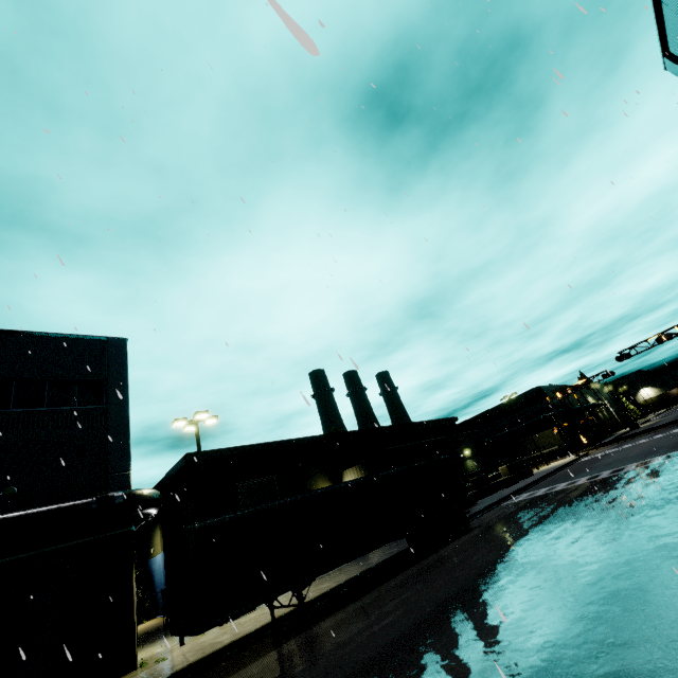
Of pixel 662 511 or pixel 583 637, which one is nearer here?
pixel 583 637

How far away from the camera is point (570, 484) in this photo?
22.2 metres

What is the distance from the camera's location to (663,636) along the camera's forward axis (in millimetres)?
4715

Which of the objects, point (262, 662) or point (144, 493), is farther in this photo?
point (144, 493)

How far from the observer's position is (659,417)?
72.6 m

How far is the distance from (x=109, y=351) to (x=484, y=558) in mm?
20191

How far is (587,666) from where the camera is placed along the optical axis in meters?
4.65

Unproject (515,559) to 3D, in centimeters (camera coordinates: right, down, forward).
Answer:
(548, 687, 1054)

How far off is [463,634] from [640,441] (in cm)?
4030

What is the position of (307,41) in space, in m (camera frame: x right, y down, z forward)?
(-0.08, -0.72, 0.82)

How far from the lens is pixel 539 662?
16.8 ft

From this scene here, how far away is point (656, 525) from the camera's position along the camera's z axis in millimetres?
9070

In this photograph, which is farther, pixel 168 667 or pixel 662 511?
pixel 168 667

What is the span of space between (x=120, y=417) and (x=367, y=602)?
557 inches

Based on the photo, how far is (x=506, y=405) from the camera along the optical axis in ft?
194

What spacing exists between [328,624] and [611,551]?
27.6ft

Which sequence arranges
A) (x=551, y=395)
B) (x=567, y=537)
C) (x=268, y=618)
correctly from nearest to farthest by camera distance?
(x=567, y=537), (x=268, y=618), (x=551, y=395)

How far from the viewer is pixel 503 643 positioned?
19.7ft

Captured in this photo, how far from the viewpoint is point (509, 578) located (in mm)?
9086

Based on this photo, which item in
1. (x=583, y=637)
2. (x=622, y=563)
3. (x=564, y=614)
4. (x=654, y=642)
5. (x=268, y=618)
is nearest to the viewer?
(x=654, y=642)

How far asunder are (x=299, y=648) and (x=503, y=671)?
6.73 meters

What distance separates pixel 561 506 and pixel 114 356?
2404cm

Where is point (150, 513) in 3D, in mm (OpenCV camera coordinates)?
(-8793, 8149, 15852)
